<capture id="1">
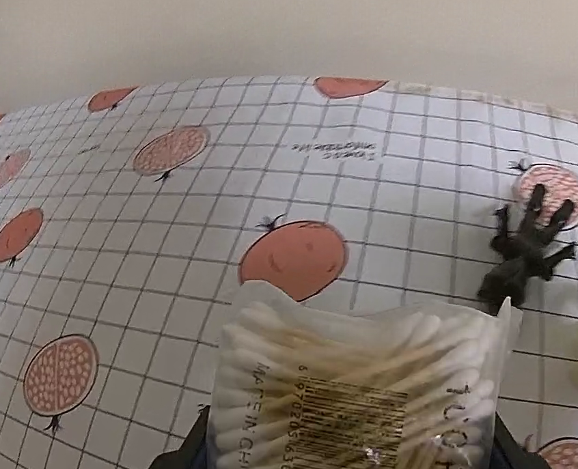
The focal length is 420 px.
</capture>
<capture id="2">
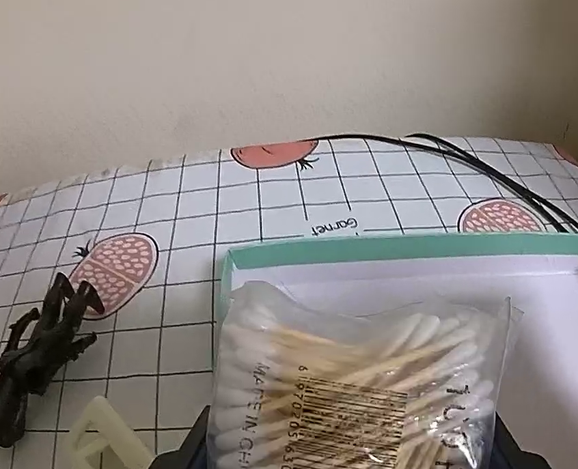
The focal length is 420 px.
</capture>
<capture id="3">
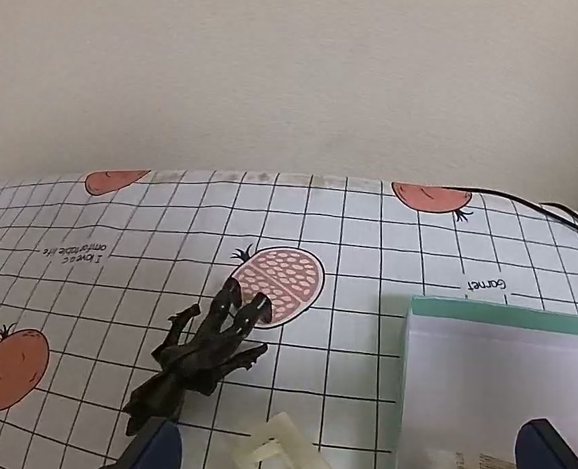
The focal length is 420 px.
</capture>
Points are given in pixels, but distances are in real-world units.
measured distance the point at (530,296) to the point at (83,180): 0.40 metres
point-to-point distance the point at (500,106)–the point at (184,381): 0.32 metres
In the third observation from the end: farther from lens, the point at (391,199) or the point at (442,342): the point at (391,199)
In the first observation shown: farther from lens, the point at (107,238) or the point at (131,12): the point at (131,12)
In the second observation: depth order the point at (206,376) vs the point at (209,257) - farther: the point at (209,257)
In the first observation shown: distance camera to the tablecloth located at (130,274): 0.29 metres
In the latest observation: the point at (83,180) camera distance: 0.38 metres
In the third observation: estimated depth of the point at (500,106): 0.32 metres
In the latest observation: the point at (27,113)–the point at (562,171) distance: 0.57 metres
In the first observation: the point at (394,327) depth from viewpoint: 0.10 metres
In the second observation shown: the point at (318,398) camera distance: 0.09 metres
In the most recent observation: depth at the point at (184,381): 0.20 metres
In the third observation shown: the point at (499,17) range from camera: 0.27 metres
